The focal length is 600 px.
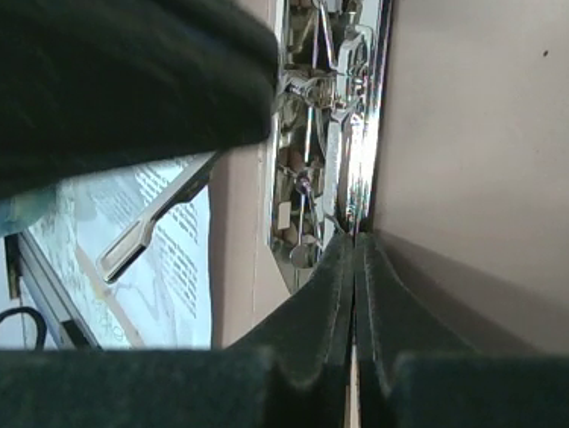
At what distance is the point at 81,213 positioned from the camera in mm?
410

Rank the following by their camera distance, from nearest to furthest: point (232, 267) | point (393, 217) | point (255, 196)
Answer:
point (393, 217), point (255, 196), point (232, 267)

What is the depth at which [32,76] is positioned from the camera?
65 mm

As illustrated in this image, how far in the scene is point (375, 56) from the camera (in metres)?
0.135

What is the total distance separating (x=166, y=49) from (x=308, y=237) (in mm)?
100

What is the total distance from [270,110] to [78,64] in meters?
0.028

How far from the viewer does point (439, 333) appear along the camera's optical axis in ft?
0.279

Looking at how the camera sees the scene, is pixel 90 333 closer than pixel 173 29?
No

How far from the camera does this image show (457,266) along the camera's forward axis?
0.420 ft

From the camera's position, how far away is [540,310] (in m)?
0.111

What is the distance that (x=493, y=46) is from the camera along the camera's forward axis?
0.110 meters

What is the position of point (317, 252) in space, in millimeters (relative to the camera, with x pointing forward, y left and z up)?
(161, -9, -10)

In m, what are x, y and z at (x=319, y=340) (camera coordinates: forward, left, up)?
(0.083, -0.005, -0.017)

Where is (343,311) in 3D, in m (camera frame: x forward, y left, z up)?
(0.096, -0.010, -0.016)

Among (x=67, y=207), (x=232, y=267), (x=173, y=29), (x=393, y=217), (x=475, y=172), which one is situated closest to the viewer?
(x=173, y=29)

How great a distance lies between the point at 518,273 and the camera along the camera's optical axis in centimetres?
11.4

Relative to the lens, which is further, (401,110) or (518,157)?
(401,110)

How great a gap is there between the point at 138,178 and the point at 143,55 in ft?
0.785

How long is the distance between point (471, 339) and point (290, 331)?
57mm

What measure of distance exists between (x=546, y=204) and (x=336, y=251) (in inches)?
1.78

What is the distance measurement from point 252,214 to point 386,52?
3.41 inches

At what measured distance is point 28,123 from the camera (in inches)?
2.78

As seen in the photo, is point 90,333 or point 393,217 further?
point 90,333
